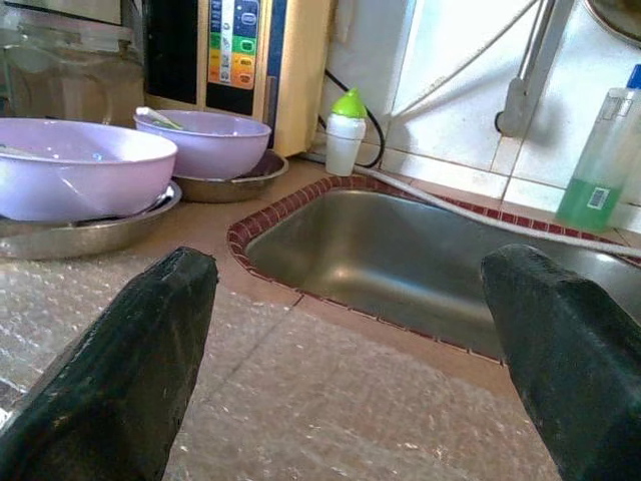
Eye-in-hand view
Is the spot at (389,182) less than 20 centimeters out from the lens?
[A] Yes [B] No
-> B
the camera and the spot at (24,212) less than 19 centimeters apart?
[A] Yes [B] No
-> B
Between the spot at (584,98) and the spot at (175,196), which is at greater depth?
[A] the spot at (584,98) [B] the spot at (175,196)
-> A
